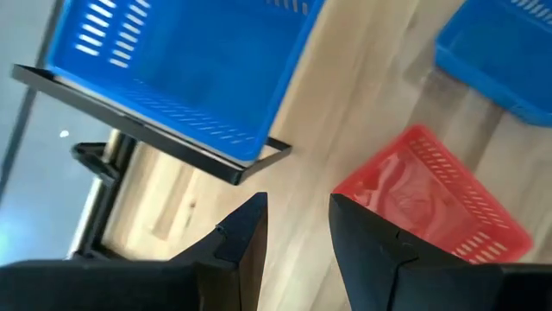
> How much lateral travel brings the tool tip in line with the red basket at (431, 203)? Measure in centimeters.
right by 17.0 cm
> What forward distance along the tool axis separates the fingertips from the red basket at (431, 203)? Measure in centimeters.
19.4 cm
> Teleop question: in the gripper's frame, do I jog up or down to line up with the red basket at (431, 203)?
down
